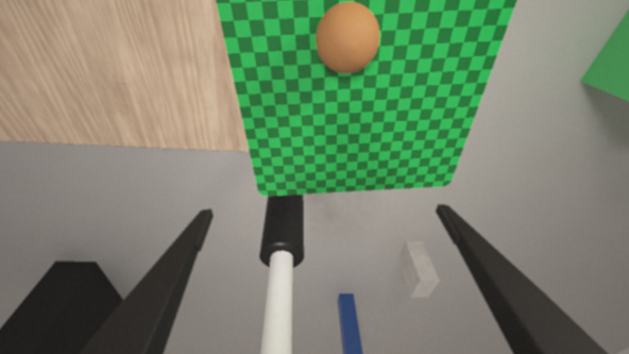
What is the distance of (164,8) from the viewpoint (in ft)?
0.955

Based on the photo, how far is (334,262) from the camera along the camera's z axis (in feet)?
6.907

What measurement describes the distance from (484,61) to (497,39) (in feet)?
0.081

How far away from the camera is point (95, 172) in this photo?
1.485 meters

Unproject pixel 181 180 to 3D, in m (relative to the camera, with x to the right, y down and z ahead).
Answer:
(-0.760, 0.019, 1.541)

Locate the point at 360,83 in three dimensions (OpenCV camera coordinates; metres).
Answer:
(0.060, -0.120, 0.348)

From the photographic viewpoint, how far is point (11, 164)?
1431 mm

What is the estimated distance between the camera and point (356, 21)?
0.252 metres

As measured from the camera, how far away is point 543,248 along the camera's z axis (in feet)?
6.873

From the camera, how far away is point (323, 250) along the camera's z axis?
6.558 feet

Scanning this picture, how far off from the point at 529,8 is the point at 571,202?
1.391m

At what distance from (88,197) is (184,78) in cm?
172.9

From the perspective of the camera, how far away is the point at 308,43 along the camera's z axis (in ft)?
1.040

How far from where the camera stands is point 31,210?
1636 mm

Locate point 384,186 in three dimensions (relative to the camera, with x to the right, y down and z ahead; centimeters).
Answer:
(12.1, 1.7, 46.0)

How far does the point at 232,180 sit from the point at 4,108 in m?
1.210

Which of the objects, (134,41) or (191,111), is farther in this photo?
(191,111)

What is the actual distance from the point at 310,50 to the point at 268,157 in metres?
0.166

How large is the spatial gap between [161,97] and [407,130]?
0.338 metres
